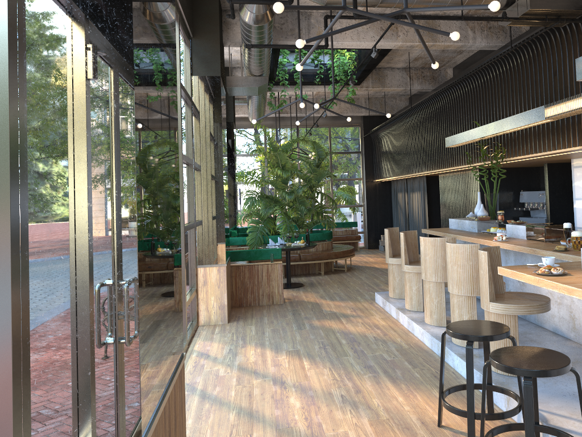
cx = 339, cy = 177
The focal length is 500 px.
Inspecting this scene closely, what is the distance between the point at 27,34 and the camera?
1.75 m

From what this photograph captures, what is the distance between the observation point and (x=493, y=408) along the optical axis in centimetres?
358

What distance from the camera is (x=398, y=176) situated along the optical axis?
12.6m

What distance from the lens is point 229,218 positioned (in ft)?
34.7

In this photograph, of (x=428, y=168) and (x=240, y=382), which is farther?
(x=428, y=168)

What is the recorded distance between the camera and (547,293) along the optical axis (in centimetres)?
524

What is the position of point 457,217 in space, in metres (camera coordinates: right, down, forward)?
(2.42, 0.80, 10.35)

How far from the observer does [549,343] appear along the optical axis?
4.75m

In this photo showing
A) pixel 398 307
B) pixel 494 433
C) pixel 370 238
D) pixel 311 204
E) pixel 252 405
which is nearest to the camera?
pixel 494 433

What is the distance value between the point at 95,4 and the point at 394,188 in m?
13.3

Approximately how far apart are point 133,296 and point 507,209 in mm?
8500

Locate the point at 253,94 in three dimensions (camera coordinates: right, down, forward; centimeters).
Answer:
(-141, -137, 832)

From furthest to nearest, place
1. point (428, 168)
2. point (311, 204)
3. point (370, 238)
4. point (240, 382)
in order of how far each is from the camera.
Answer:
point (370, 238)
point (311, 204)
point (428, 168)
point (240, 382)

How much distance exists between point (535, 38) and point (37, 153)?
19.4 feet

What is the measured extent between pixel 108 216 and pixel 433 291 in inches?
172

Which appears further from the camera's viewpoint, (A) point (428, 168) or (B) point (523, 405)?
(A) point (428, 168)

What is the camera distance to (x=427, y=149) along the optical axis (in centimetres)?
1048

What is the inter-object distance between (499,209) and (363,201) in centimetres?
642

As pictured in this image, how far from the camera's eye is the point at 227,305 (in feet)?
21.9

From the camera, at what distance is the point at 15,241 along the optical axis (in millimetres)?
1682

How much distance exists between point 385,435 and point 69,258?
8.22 ft

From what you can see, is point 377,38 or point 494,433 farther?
point 377,38

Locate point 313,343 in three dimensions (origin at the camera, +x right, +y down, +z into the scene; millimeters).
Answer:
(-281, 1822, 5570)
